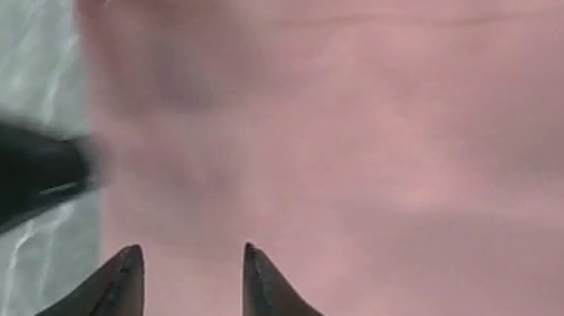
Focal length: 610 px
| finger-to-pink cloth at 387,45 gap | 106mm |
